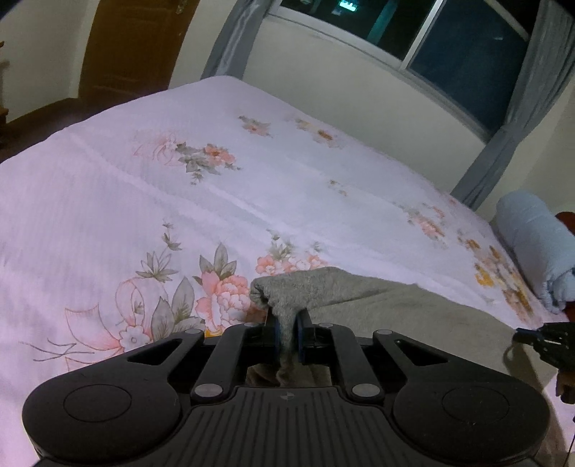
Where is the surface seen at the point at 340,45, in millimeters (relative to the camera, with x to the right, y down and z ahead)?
(281, -1094, 1117)

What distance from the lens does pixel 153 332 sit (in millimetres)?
181

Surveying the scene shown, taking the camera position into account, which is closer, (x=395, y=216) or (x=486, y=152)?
(x=395, y=216)

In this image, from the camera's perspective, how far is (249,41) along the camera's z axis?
1.075 m

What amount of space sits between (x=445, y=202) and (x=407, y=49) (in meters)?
0.977

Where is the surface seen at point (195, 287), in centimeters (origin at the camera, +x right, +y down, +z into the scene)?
(-8.4, 3.5, 23.0)

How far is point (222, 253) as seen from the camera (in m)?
0.272

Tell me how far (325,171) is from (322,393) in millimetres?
538

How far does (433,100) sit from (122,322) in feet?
5.667

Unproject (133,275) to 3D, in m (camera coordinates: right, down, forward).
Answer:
(-0.135, 0.024, 0.206)

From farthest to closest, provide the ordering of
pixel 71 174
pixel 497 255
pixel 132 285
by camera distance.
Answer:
1. pixel 497 255
2. pixel 71 174
3. pixel 132 285

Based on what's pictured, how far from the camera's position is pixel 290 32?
3.578 feet

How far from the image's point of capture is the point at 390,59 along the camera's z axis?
3.747 ft

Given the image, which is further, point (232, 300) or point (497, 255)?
point (497, 255)

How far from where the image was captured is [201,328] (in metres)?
0.205

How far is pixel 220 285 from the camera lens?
24.5cm

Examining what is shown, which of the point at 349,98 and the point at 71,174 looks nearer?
the point at 71,174

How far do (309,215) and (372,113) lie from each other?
4.102 feet

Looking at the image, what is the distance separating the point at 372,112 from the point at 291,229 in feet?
4.280

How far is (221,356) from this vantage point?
0.257ft

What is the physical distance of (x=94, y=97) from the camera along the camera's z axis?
50.30 inches

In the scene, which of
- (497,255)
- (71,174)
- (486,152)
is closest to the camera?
(71,174)

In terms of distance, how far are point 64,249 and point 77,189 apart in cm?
9.2
